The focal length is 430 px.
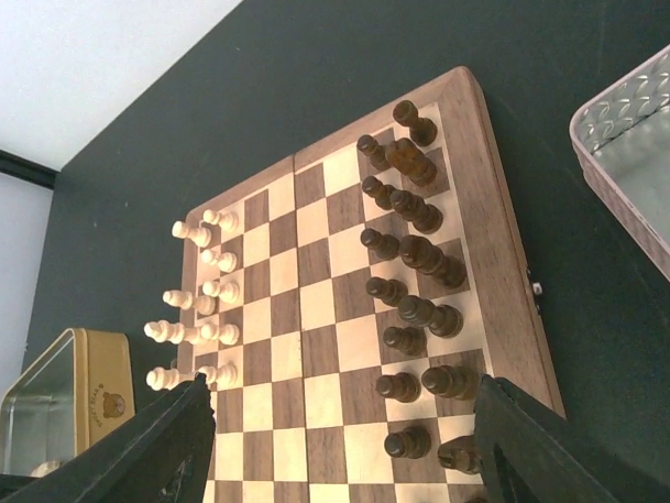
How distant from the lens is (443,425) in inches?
8.50

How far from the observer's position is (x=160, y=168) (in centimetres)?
53.5

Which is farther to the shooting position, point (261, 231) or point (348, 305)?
point (261, 231)

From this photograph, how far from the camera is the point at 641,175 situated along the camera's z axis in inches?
8.34

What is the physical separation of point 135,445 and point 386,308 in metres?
0.20

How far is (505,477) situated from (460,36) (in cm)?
30.4

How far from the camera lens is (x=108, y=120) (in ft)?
2.41

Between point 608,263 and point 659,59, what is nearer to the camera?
point 659,59

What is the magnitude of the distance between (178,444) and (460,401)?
0.17 meters

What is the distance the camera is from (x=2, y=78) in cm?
63.6

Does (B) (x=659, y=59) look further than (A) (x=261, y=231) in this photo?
No

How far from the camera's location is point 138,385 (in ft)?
1.43

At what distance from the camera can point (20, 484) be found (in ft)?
1.11

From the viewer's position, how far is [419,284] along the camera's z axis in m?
0.25

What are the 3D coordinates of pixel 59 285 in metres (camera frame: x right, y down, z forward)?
(-0.413, 0.051, 0.636)

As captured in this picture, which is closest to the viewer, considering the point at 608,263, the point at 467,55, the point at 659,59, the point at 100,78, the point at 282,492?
the point at 659,59

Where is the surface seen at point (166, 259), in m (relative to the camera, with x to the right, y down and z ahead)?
(-0.184, 0.009, 0.468)

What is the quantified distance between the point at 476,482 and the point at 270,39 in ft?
1.47

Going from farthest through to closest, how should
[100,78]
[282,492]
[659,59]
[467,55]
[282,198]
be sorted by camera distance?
[100,78] → [282,198] → [467,55] → [282,492] → [659,59]

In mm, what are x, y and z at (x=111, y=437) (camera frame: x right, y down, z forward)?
(-34, 29, 65)

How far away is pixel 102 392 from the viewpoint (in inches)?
16.34

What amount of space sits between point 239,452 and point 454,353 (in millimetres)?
170

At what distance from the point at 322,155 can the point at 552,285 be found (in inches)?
7.10
